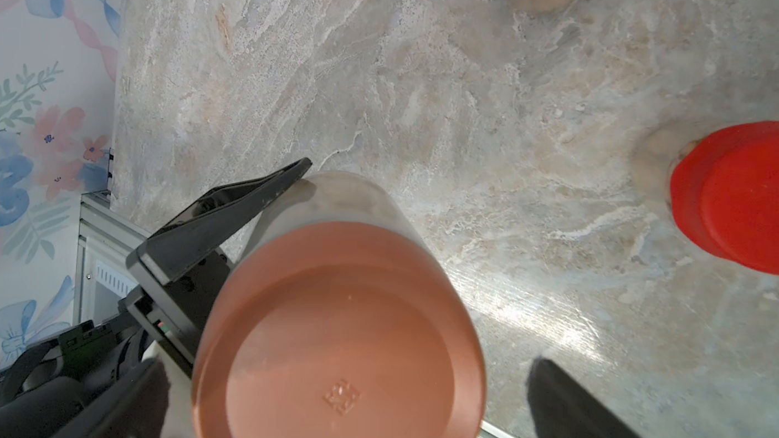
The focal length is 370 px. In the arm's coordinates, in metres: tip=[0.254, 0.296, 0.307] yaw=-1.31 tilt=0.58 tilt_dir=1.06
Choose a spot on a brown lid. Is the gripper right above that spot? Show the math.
Brown lid: pixel (340, 388)
Where the gripper would land: (354, 378)
Error right in the picture ≈ -0.003 m
Error up in the picture ≈ -0.003 m
Picture right, in the arm's axes = (cos(yaw), sin(yaw)) = (cos(-1.31), sin(-1.31)) = (0.258, -0.966)
Picture up, in the arm's axes = (-sin(yaw), cos(yaw)) = (0.966, 0.258)
Move = error right × picture right + error up × picture up = -0.003 × (0.258, -0.966) + (-0.003) × (0.966, 0.258) = (-0.004, 0.002) m
Goal = tip + move = (0.254, 0.296) + (-0.004, 0.002) = (0.250, 0.298) m
Length of the move = √((-0.004)² + 0.002²) = 0.004 m
Lined up (within 0.02 m)? 0.004 < 0.02, so yes
